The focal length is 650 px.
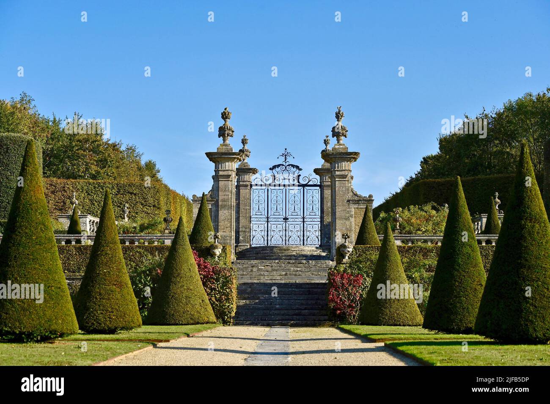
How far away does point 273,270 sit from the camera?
2500 cm

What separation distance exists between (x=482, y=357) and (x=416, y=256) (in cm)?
1375

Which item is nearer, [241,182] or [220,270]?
[220,270]

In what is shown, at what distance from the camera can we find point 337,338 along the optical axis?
14.2 meters

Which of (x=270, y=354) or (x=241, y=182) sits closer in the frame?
(x=270, y=354)

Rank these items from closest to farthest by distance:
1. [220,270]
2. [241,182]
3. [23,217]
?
[23,217] < [220,270] < [241,182]

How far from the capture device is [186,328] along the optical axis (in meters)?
15.6

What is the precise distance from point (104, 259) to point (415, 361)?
285 inches

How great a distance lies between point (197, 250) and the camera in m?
22.7

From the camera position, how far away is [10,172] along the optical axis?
32.2 m

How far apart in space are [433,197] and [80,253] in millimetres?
21690

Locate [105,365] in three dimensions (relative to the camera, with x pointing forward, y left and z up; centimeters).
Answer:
(870, 226, -218)

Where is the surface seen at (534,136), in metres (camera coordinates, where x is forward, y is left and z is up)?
(41.78, -16.62, 4.19)

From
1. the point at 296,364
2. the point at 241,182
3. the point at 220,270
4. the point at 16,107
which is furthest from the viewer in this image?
the point at 16,107

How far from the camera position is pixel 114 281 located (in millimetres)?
13711

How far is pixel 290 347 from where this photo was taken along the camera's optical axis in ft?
40.5

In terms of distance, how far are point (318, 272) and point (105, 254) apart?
12.3m

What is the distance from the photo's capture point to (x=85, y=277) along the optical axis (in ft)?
45.5

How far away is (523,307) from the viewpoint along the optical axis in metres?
11.1

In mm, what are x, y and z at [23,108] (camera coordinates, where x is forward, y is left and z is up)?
(46875, 18036, 6705)

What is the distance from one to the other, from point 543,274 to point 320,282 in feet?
40.2

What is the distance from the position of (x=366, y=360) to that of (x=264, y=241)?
63.3 ft

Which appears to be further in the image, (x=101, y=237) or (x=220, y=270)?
(x=220, y=270)
